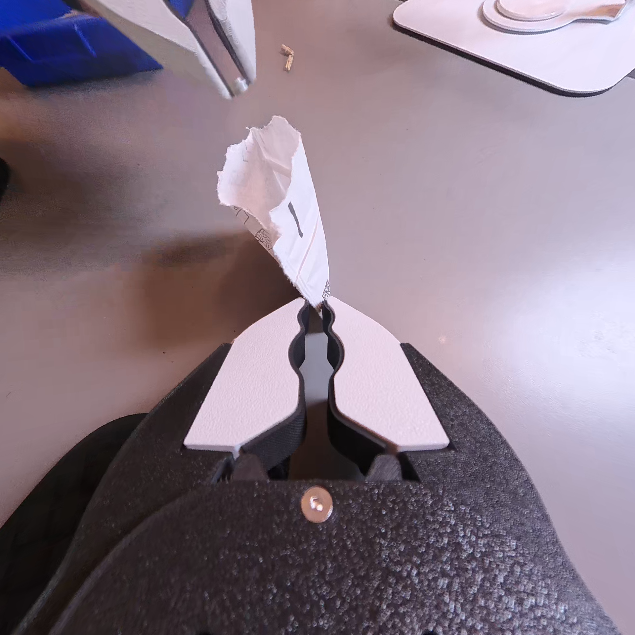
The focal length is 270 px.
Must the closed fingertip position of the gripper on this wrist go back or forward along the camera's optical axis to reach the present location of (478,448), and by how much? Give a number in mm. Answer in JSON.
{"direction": "back", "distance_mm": 81}

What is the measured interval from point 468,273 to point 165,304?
0.202 meters

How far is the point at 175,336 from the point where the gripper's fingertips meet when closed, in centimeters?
10.0

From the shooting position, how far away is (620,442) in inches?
4.95

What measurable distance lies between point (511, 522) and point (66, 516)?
17.8 centimetres

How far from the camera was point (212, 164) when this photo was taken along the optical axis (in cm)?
23.4

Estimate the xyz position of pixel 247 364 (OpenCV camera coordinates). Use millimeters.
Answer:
(-23, 15, 86)

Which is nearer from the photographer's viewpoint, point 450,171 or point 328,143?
point 450,171

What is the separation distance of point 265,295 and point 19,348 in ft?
0.575

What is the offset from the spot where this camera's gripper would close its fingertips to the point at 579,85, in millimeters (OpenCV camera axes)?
(209, -177, 68)

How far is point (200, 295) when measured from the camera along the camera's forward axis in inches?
7.27

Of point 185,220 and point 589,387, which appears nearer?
point 589,387

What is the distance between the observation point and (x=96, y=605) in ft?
0.127

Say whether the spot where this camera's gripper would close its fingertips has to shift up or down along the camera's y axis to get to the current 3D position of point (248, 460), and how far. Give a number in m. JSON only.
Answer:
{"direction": "down", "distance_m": 0.040}

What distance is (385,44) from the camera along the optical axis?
0.273 m

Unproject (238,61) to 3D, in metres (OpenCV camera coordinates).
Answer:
(-0.034, -0.110, 0.114)

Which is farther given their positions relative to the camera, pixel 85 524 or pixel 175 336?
pixel 175 336

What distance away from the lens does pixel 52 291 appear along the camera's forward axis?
0.200 metres

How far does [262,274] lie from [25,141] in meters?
0.328

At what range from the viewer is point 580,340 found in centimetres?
14.5

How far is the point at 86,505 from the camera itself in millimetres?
125

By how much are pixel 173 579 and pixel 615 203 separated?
0.915ft

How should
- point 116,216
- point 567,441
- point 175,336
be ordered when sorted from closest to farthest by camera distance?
point 567,441 → point 175,336 → point 116,216

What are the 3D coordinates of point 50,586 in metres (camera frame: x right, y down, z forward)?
(-0.045, 0.045, 0.044)

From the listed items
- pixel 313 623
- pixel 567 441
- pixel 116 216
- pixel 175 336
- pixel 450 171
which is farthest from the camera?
pixel 116 216

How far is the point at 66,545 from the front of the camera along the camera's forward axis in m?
0.119

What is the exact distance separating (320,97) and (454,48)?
5.47 inches
